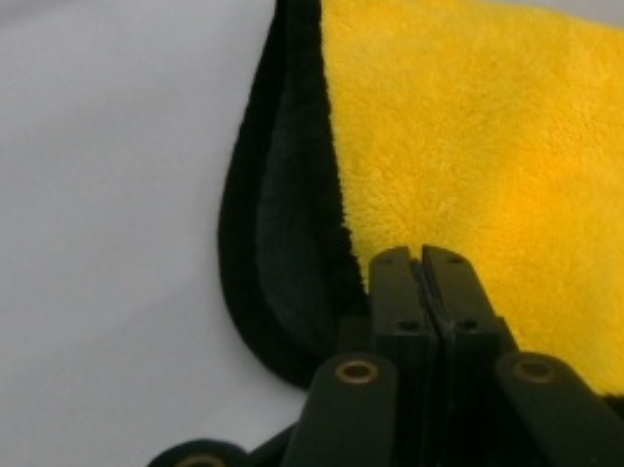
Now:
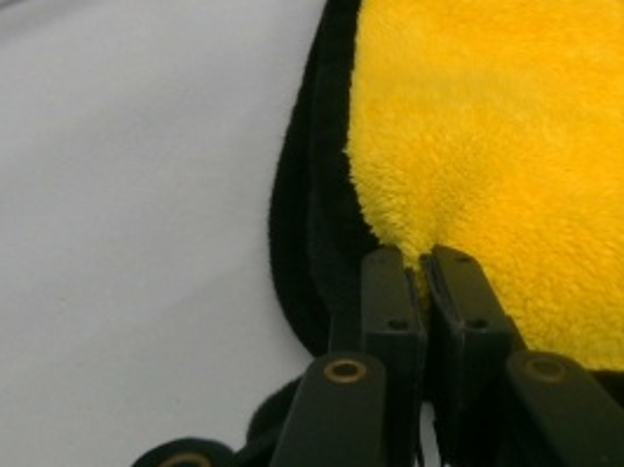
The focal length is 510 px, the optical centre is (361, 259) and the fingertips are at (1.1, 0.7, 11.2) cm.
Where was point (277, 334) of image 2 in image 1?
[228, 345]
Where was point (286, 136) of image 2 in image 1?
[233, 151]
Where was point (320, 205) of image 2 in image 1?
[269, 217]
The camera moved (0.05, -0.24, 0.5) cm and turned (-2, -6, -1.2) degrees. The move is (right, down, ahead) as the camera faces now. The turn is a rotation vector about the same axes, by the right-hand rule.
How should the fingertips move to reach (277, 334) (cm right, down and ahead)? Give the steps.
Same point in image 1: (228, 345)
Lens distortion: small
Without the rotation = (228, 345) rotated by (2, 6, 1.2) degrees = (283, 323)
Shift in y = 323 - 334 = -11 px
Pixels from centre = 323 - 259 = 64 px
Depth = (focal length × move down - pixels from centre × move ahead) / shift = (510 × (-0.24) - 64 × 0.5) / (-11) = (-122.4 - 32) / (-11) = -154.4 / (-11) = 14.0 cm
Right of the camera = (x - centre x) × depth / focal length = (277 - 361) × 14.0 / 510 = -2.3 cm
Down from the camera = (y - centre y) × depth / focal length = (334 - 259) × 14.0 / 510 = 2.1 cm
Offset = (right, down, depth) - fingertips = (-2.3, 2.1, 14.0) - (1.1, 0.7, 11.2) = (-3.4, 1.4, 2.8) cm
Is that point where the fingertips would close? no
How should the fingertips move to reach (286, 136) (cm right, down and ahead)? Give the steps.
Same point in image 1: (233, 151)
Lens distortion: small
Without the rotation = (233, 151) rotated by (2, 6, 1.2) degrees = (290, 133)
Shift in x = 290 - 286 = 4 px, too small to triangulate
Estimated depth ≈ 15.1 cm
Right of the camera = (x - centre x) × depth / focal length = (286 - 361) × 15.1 / 510 = -2.2 cm
Down from the camera = (y - centre y) × depth / focal length = (136 - 259) × 15.1 / 510 = -3.6 cm
Offset = (right, down, depth) - fingertips = (-2.2, -3.6, 15.1) - (1.1, 0.7, 11.2) = (-3.3, -4.3, 3.9) cm
Is that point where the fingertips would close? no
